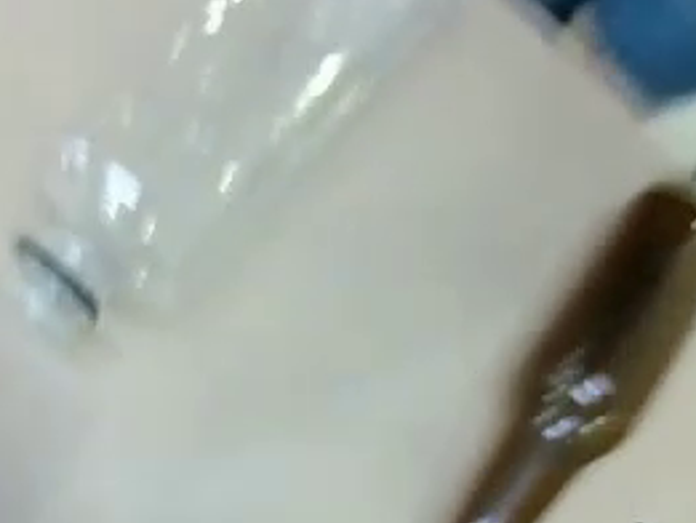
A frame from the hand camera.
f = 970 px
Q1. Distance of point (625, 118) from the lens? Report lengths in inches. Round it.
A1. approximately 18 inches

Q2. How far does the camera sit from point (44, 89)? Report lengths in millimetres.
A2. approximately 405 millimetres

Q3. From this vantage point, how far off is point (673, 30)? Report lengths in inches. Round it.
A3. approximately 20 inches

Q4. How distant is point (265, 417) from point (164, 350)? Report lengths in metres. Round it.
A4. approximately 0.05 metres

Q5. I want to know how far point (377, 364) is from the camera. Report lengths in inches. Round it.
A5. approximately 16 inches

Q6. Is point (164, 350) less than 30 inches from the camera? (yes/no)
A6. yes

